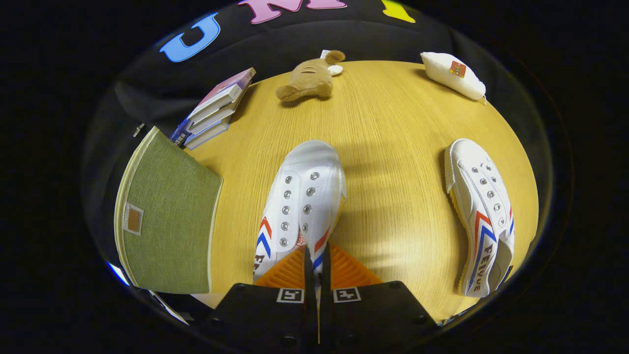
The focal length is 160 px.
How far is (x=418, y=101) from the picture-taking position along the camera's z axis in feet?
0.803

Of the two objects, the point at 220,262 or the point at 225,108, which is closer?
the point at 220,262

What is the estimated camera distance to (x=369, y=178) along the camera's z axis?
20.0 centimetres

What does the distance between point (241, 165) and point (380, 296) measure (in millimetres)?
304

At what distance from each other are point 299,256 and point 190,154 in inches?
19.48

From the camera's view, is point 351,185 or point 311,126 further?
point 311,126

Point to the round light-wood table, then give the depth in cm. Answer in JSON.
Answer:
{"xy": [393, 147], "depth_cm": 21.1}

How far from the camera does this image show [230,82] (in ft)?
1.075

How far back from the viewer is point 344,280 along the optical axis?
0.085 metres

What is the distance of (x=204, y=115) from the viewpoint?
0.301 metres

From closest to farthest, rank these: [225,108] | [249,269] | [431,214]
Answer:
[431,214] → [249,269] → [225,108]

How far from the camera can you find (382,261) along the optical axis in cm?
14.9

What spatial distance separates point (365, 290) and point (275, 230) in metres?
0.106

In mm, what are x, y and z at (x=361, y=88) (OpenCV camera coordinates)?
(98, -254, 306)

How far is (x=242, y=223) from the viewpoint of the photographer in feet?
0.721

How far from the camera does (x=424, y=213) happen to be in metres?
0.159

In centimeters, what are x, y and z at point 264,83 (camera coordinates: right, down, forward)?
(-21.1, -44.2, 48.2)

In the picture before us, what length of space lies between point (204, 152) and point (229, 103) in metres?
0.166
